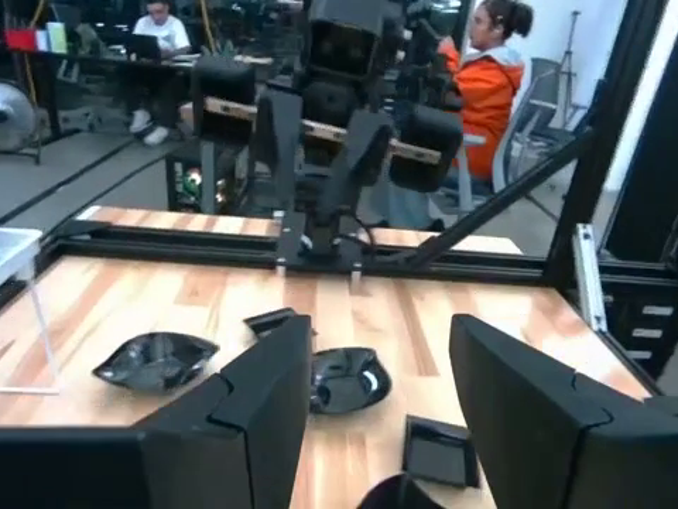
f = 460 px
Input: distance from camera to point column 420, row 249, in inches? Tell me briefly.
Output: Point column 420, row 249 appears at a camera distance of 26.1 inches.
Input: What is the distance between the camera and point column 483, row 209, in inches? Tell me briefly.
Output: Point column 483, row 209 has a depth from the camera of 24.9 inches.
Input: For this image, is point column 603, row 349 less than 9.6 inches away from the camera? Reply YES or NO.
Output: NO.
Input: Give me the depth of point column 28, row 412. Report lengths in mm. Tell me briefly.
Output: Measured from the camera, point column 28, row 412 is 388 millimetres away.
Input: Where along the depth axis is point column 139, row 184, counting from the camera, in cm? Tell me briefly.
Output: In camera coordinates, point column 139, row 184 has a depth of 315.8 centimetres.
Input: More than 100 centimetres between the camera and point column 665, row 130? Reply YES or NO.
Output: YES.
